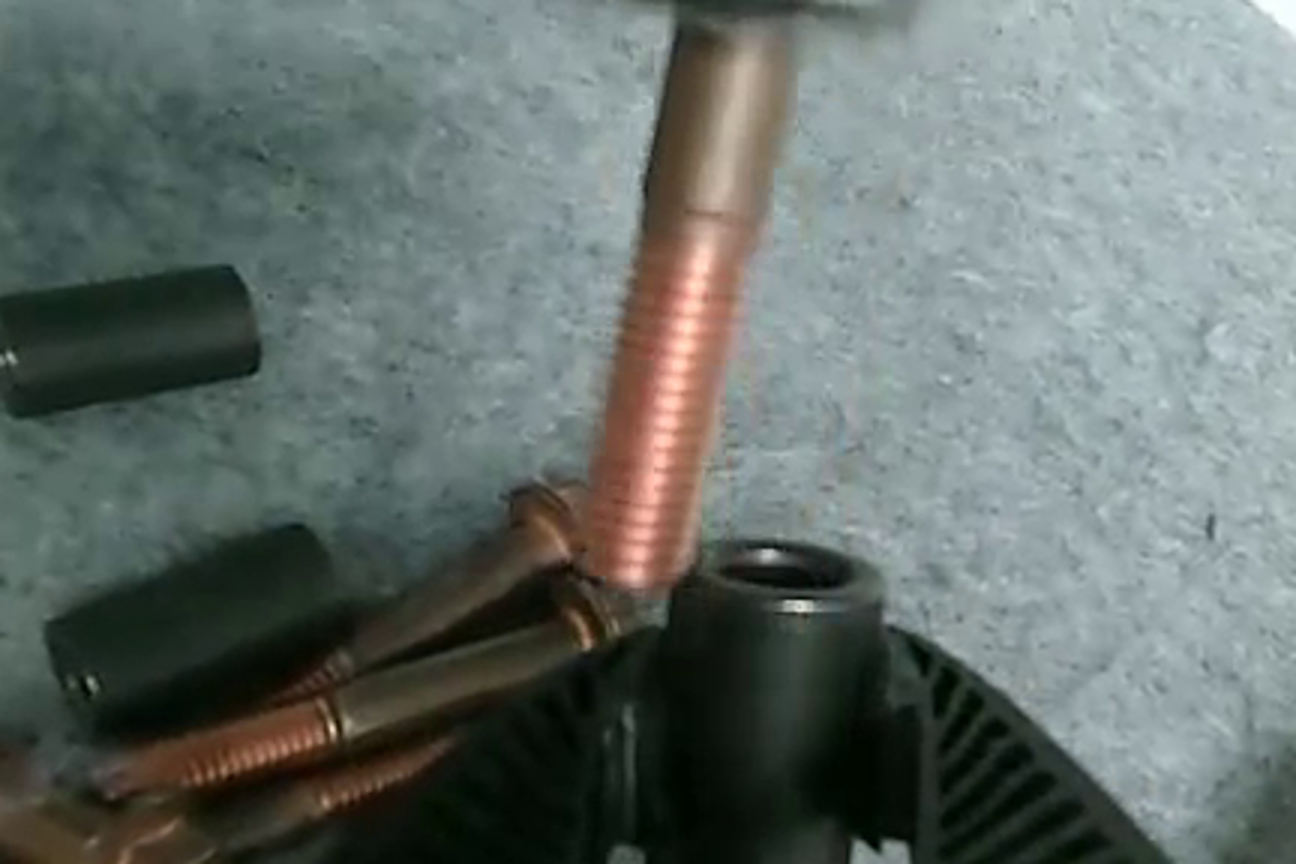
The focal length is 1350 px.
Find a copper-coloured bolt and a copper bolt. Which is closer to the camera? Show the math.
Copper-coloured bolt: pixel (388, 706), depth ≈ 17.6 cm
Copper bolt: pixel (727, 79), depth ≈ 9.2 cm
Depths: 9.2 < 17.6
Closer: copper bolt
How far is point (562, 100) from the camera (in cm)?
27.5
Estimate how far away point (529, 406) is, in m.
0.23
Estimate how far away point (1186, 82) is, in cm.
38.5
